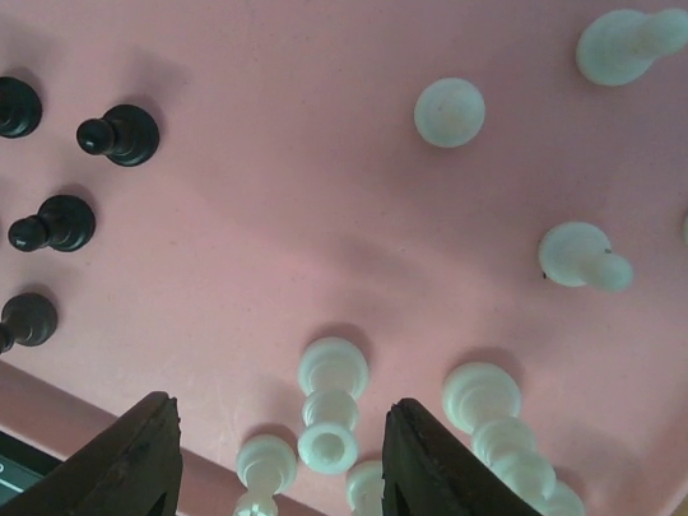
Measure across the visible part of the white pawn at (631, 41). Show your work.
True size ≈ 1.5 cm
Endpoints: (631, 10), (631, 80)
Size in the image = 80 - 10 = 70 px
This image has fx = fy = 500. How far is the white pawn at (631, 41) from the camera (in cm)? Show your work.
Depth = focal length × true size / size in the image = 500 × 1.5 / 70 = 10.7 cm
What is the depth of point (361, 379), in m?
0.133
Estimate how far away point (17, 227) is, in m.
0.117
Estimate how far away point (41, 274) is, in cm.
14.2
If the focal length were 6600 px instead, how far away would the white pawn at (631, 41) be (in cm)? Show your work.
Depth = focal length × true size / size in the image = 6600 × 1.5 / 70 = 141.4 cm
